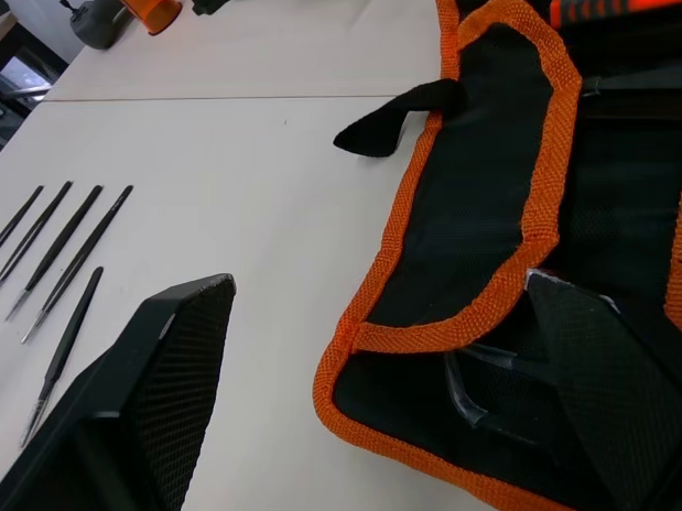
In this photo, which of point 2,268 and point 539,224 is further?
point 2,268

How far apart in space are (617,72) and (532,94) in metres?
0.029

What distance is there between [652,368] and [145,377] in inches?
2.88

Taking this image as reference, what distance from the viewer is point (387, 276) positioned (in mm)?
162

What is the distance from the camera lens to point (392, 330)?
0.475 feet

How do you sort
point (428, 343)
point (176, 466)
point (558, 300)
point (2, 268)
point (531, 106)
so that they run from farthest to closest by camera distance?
point (2, 268) > point (531, 106) > point (428, 343) > point (558, 300) > point (176, 466)

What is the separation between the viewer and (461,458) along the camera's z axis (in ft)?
0.393

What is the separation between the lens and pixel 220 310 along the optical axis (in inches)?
3.64

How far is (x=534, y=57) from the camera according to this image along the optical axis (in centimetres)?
17.3

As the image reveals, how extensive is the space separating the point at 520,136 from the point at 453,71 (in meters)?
0.056

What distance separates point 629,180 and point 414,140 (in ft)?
0.297

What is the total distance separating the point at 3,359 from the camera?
0.966 feet

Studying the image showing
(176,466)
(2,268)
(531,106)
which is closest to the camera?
(176,466)

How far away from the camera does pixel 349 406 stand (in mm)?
142

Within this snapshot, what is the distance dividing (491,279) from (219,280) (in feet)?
0.275

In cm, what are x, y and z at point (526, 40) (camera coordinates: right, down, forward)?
(7.7, -9.0, 17.9)

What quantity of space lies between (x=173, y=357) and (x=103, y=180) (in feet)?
1.105

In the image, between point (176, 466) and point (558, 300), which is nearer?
point (176, 466)

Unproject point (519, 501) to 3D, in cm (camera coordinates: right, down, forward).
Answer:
(4.5, 6.2, 10.9)

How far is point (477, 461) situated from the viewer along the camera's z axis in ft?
0.386

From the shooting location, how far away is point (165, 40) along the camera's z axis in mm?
438

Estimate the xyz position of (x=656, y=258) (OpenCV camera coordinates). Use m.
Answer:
(0.089, 0.001, 0.122)

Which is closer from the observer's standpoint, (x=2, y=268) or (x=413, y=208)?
(x=413, y=208)
